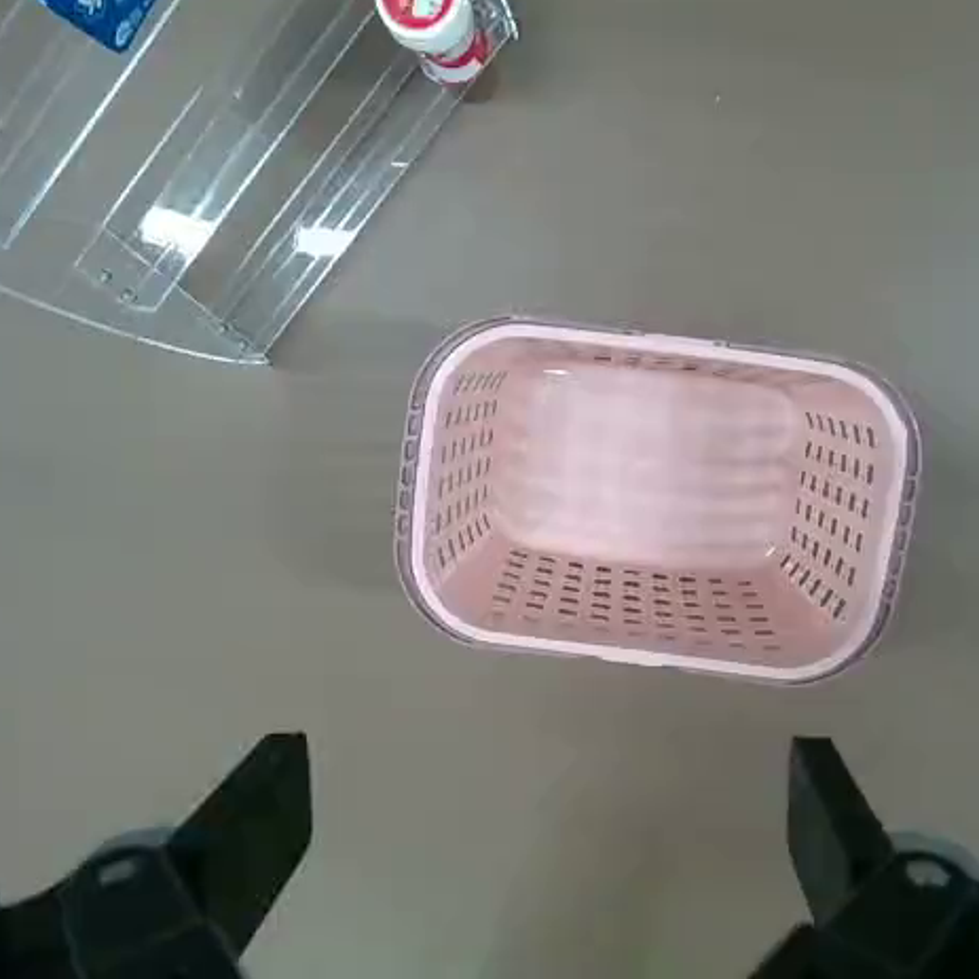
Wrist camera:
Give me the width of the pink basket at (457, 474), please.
197 mm
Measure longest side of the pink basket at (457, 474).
300 mm
